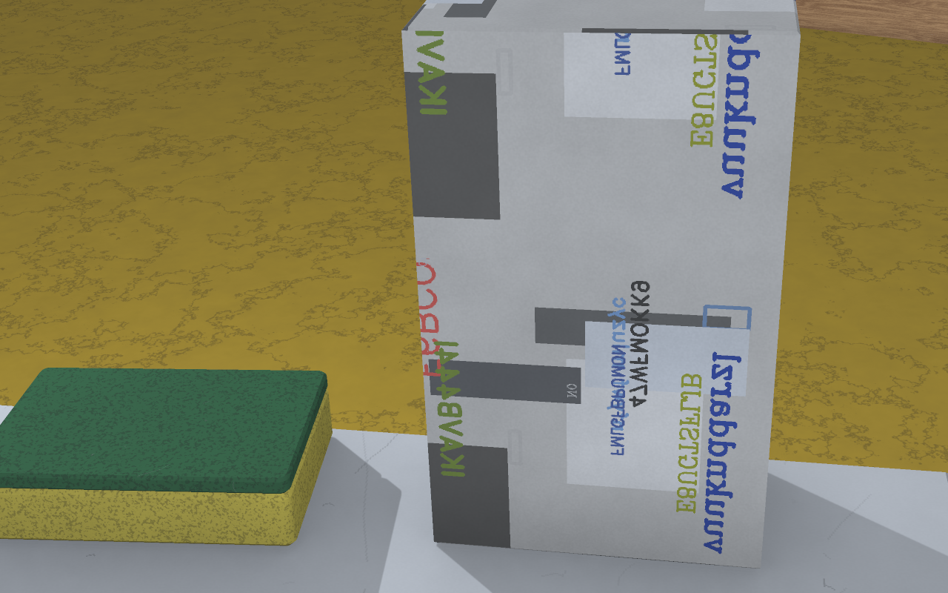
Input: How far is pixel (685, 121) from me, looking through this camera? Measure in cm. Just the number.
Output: 35.1
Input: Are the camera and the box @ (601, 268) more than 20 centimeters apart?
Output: Yes.
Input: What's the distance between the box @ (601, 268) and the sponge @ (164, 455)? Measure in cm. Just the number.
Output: 16.1
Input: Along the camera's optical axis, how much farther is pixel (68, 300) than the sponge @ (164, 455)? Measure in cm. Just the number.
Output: 181.2
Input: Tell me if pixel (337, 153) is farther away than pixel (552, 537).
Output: Yes.
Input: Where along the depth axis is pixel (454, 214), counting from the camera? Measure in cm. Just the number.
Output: 37.6
